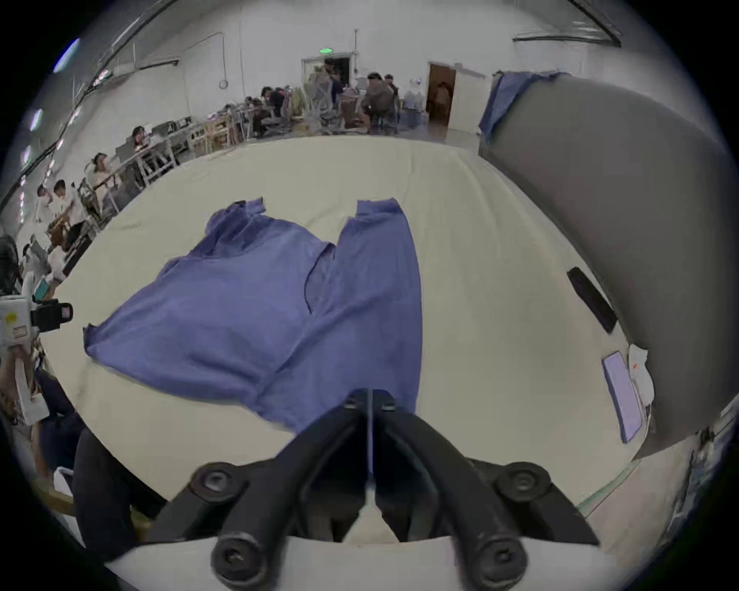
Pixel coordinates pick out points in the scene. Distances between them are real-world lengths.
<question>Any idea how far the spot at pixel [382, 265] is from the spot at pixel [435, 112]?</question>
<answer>731.1 cm.</answer>
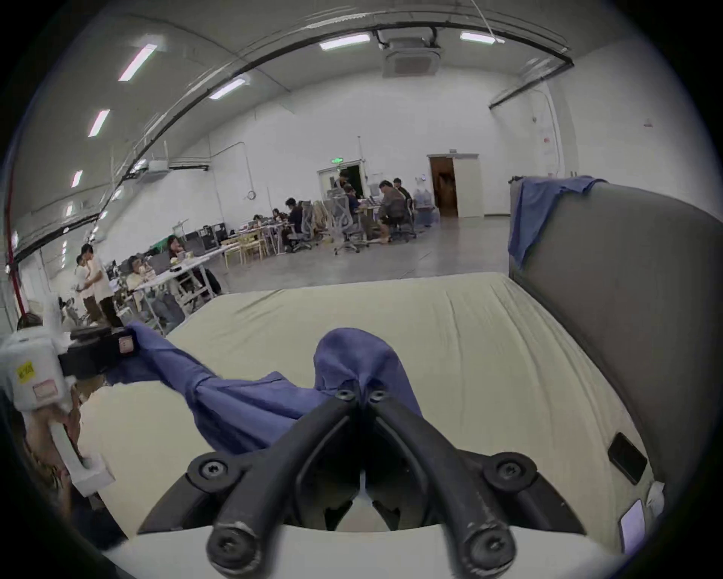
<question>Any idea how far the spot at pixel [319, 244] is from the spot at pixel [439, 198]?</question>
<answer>411.3 cm.</answer>
